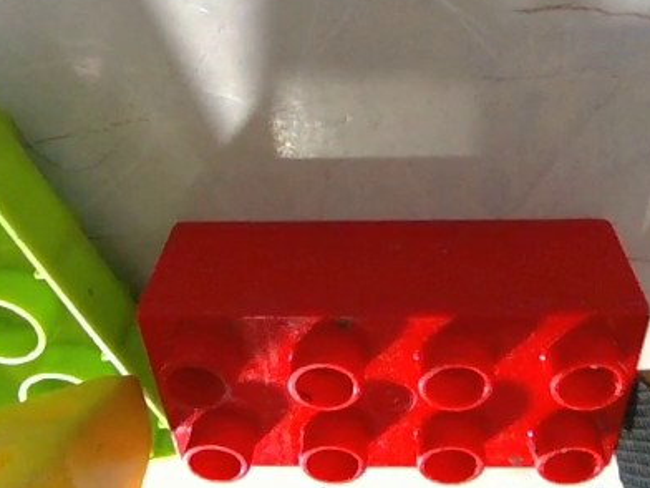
Which way must the camera pan, right or left, for the red lego @ x=451, y=351 to leave the frame without ever passing the middle?
Left
If this photo were cut into a left photo and a right photo, which one, right or left, would the red lego @ x=451, y=351 mostly be missing from?
Left
